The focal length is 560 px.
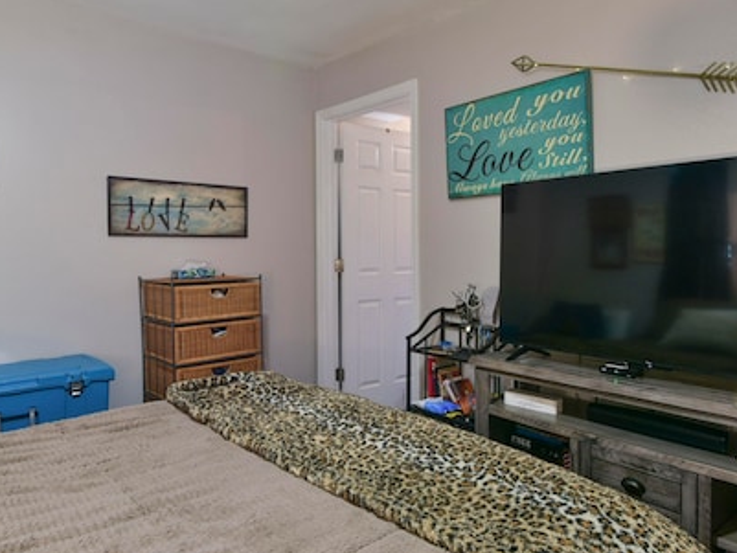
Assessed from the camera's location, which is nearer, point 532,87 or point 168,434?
point 168,434

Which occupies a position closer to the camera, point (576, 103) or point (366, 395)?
point (576, 103)

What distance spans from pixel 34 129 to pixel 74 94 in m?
0.28

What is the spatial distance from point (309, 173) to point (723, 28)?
243cm

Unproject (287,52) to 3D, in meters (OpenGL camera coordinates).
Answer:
(-0.52, 1.44, -3.52)

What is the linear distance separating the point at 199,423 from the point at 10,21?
2252mm

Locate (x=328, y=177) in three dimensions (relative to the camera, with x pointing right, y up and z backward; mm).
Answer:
(-280, 677, -3763)

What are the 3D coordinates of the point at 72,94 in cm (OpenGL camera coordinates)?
(-154, 94, -280)

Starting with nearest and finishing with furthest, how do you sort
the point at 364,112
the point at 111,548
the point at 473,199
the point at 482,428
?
the point at 111,548 → the point at 482,428 → the point at 473,199 → the point at 364,112

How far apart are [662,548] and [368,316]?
3017 millimetres

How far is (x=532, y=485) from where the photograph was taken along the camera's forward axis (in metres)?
1.22

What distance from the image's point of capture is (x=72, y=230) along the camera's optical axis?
2.82 meters

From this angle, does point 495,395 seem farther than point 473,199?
No

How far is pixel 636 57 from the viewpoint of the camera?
7.55 ft

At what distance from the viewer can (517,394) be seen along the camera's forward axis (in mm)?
2326

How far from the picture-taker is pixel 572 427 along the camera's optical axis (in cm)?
208

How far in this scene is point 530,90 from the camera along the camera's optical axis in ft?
8.62

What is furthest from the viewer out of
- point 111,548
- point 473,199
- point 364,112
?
point 364,112

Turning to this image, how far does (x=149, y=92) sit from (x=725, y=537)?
10.6 feet

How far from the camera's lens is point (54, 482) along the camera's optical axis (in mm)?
1297

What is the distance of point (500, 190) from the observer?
2.67 meters

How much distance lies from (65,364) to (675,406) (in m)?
2.56

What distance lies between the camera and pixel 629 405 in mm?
2093
